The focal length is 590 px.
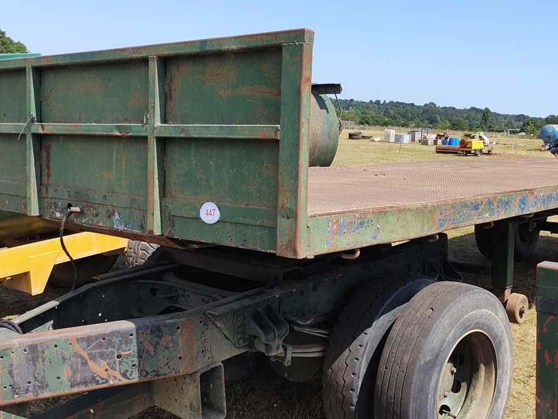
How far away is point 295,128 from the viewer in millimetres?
2094

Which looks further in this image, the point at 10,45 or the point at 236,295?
the point at 10,45

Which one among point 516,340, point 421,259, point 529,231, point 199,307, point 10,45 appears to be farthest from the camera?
point 10,45

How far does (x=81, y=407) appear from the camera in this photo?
265 centimetres

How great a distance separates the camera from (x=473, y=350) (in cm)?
338

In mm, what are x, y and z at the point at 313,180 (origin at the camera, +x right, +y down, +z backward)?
(273, -229, -4630)

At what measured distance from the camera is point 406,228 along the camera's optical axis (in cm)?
263

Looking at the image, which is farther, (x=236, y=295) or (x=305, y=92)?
(x=236, y=295)

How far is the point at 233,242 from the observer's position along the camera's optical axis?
2358 mm

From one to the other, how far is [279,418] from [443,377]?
1.15m

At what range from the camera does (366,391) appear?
3004 millimetres

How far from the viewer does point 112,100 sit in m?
2.84

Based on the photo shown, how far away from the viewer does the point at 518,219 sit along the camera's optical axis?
4779 mm

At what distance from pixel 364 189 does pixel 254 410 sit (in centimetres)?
163

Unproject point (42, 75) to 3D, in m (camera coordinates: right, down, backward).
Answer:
(-1.27, -0.72, -3.23)

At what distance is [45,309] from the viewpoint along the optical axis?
301cm

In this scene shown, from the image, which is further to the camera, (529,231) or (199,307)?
(529,231)

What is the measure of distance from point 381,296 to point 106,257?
3808mm

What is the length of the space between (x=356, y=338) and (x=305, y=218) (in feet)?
3.69

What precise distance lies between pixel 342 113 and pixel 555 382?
4.95 metres

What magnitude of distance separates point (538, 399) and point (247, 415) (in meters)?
2.21

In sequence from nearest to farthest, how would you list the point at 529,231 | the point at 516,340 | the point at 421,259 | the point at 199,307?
the point at 199,307 → the point at 421,259 → the point at 516,340 → the point at 529,231

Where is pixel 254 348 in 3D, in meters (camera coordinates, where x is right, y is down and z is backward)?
(-0.11, 0.67, -2.85)
